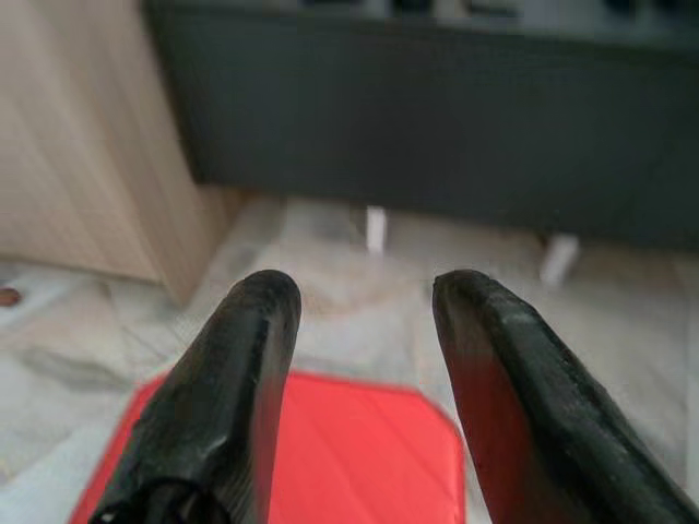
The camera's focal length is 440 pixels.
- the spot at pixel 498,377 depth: 6.6 centimeters
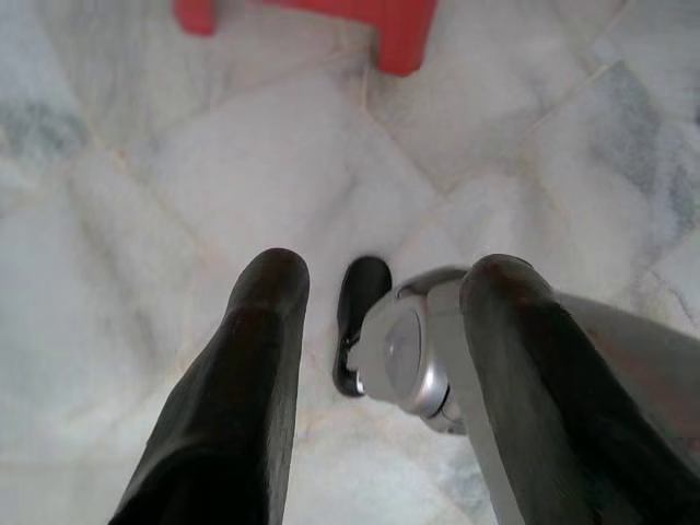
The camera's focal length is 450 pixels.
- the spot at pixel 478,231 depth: 65.0 centimeters
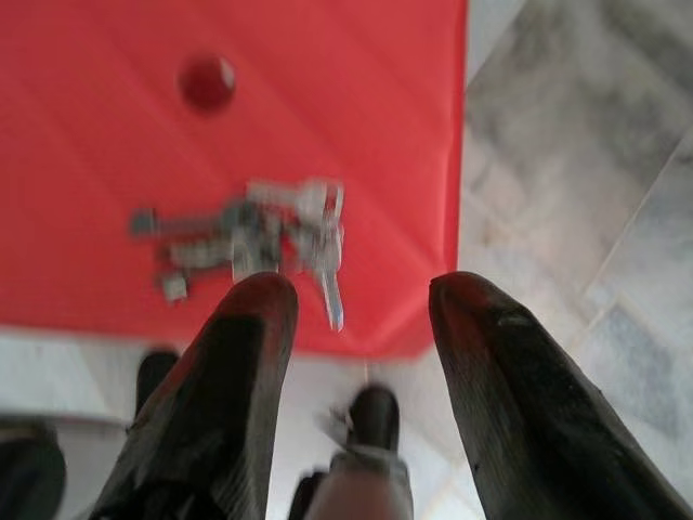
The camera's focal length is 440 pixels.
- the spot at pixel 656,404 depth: 62.1 centimeters
